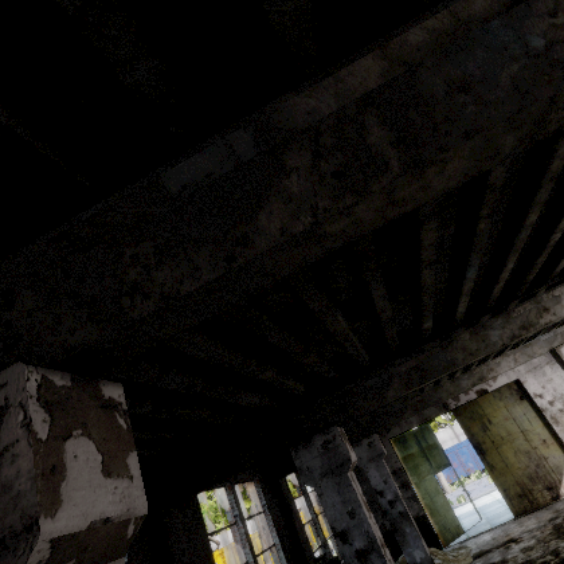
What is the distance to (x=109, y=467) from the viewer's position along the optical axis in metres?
1.62

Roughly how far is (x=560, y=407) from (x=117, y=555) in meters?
18.8

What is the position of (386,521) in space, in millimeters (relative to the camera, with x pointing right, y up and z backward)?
(3819, -8815, -17131)

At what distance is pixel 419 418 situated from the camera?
17.9 m

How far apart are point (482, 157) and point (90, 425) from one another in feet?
5.68

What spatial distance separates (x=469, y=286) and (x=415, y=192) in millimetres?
4147

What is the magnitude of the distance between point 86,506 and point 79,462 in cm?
14

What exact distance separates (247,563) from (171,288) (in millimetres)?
10327

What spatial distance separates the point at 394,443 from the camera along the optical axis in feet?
59.8

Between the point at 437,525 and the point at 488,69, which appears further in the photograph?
the point at 437,525

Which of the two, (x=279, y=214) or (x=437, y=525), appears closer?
(x=279, y=214)

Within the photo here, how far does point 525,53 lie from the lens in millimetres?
1367

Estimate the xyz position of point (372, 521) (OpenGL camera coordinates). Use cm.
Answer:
(128, -341, -662)

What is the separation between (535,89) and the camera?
1.37 m

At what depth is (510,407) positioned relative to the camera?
1738 centimetres

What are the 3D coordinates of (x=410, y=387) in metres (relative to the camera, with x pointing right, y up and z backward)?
(1.95, -1.57, -6.87)

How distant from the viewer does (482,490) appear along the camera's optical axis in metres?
26.4

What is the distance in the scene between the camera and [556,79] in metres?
1.36

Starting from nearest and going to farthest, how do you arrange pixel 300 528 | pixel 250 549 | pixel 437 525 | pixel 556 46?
pixel 556 46, pixel 250 549, pixel 300 528, pixel 437 525

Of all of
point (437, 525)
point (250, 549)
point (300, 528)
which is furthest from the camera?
point (437, 525)

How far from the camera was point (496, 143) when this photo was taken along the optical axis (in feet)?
4.85

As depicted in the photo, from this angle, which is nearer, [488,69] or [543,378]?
[488,69]

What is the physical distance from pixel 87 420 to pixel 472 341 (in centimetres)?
627
